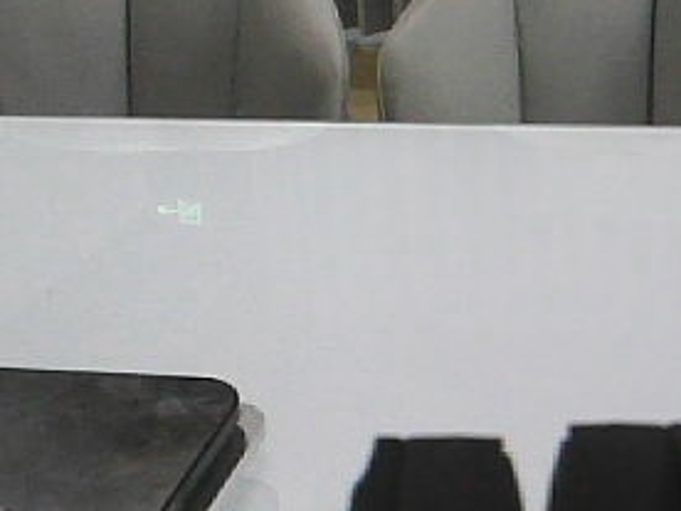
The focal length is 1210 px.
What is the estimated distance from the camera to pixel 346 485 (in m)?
0.48

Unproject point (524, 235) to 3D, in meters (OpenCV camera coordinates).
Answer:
(0.105, -0.011, 0.694)

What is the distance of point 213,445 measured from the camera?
448 mm

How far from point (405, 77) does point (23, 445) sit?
2.306 feet

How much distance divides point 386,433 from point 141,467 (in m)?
0.11

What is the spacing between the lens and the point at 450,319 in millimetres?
603

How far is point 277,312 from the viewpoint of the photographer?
630 millimetres

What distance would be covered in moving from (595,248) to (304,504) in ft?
0.88

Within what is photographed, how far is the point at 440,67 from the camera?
1.11 meters

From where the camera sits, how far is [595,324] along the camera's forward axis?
583mm

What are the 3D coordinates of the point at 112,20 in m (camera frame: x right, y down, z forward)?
(-0.229, -0.238, 1.266)

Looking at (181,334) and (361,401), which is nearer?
(361,401)

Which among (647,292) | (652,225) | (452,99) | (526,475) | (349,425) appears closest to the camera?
(526,475)

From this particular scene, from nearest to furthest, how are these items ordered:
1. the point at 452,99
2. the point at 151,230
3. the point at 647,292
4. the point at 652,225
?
the point at 647,292
the point at 652,225
the point at 151,230
the point at 452,99

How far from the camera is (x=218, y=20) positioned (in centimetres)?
120.6

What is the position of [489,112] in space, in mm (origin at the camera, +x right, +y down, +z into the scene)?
(140, -135, 1134)

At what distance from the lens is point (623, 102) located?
44.84 inches

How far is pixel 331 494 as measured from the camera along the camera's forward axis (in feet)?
1.55

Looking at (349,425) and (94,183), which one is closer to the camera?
(349,425)

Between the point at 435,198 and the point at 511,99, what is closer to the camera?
the point at 435,198

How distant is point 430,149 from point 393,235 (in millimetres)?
160

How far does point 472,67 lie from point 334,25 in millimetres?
133

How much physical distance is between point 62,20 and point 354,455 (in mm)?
871
